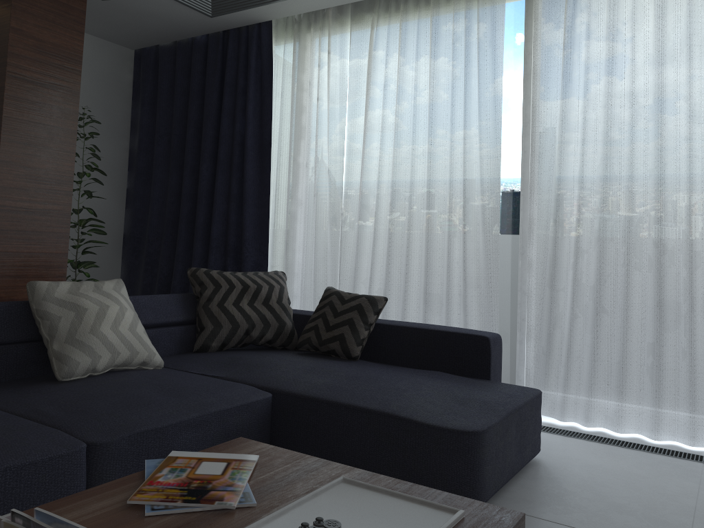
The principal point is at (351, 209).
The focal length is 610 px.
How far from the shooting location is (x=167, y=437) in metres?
1.96

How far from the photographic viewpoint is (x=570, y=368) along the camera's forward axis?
10.6 ft

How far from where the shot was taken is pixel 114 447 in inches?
71.0

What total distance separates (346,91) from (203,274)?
5.47 ft

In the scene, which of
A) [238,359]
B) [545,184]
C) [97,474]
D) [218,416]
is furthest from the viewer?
[545,184]

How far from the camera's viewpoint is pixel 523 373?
3486 millimetres

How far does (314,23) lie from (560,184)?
2.17 meters

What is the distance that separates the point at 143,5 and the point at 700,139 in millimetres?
3650

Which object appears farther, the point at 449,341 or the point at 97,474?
the point at 449,341

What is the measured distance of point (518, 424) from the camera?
2.40 meters

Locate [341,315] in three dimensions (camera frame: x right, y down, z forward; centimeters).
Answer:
(-6, 55, 318)

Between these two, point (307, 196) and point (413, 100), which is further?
point (307, 196)

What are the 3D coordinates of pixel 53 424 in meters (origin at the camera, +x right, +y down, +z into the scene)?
(-0.92, 0.66, 1.88)

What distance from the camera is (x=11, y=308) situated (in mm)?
2465

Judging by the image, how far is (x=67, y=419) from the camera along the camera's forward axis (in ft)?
6.28

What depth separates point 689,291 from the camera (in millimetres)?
2954

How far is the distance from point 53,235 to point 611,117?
127 inches

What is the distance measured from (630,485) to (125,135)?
4.55 m

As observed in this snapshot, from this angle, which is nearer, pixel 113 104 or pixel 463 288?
pixel 463 288

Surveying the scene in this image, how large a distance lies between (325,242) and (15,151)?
1976 millimetres

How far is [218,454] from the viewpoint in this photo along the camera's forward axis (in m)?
1.51

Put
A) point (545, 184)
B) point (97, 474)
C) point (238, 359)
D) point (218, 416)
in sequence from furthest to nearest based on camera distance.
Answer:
point (545, 184), point (238, 359), point (218, 416), point (97, 474)

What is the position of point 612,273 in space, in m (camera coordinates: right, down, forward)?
(1.36, 0.33, 3.17)
